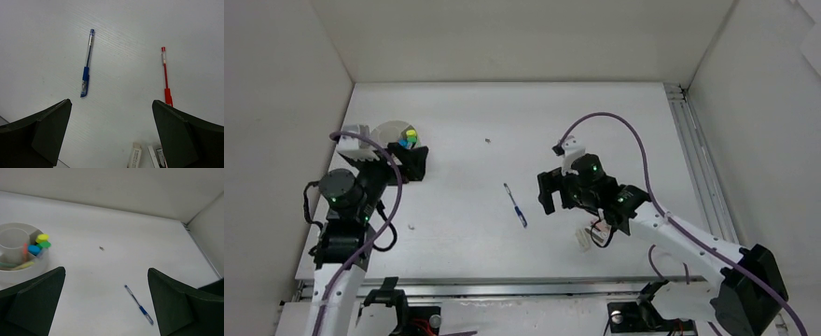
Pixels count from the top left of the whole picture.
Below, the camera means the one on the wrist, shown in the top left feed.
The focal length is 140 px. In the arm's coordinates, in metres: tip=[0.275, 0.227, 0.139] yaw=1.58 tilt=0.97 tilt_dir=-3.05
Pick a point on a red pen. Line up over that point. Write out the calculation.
Red pen: pixel (165, 77)
Where the gripper would land: (119, 100)
Gap right in the picture ≈ 0.091 m
Gap up in the picture ≈ 0.045 m
Picture right, in the arm's axes = (cos(yaw), sin(yaw)) = (cos(1.58), sin(1.58)) = (-0.009, 1.000)
Picture up, in the arm's axes = (-sin(yaw), cos(yaw)) = (-1.000, -0.009)
Move = gap right * picture right + gap up * picture up = 0.091 * (-0.009, 1.000) + 0.045 * (-1.000, -0.009) = (-0.046, 0.091) m
Goal = tip + move = (0.275, 0.227) + (-0.046, 0.091) = (0.229, 0.318) m
Length of the move = sqrt((-0.046)^2 + 0.091^2) = 0.102 m
Lined up already (within 0.02 m)? 0.102 >= 0.02, so no
